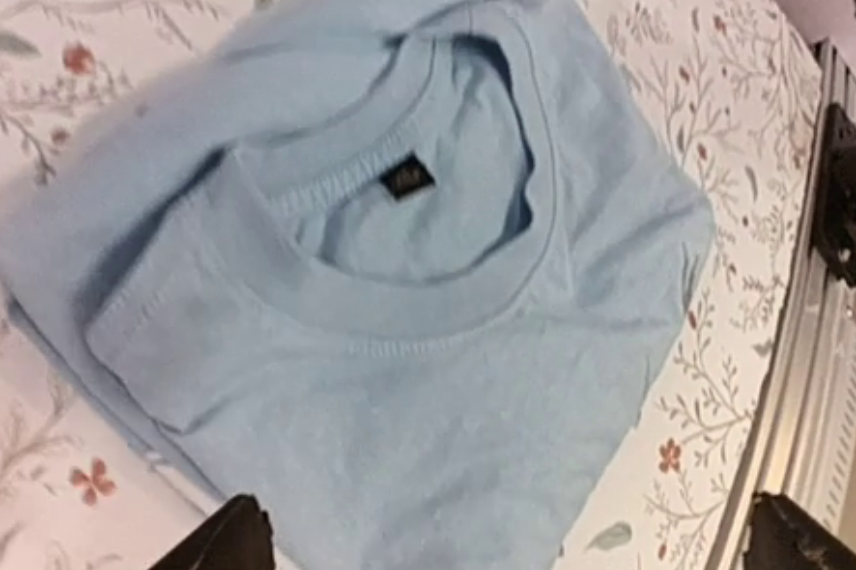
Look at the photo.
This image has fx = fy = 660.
The off-center distance of the small black label from the gripper centerline is 3.6 centimetres to the left.
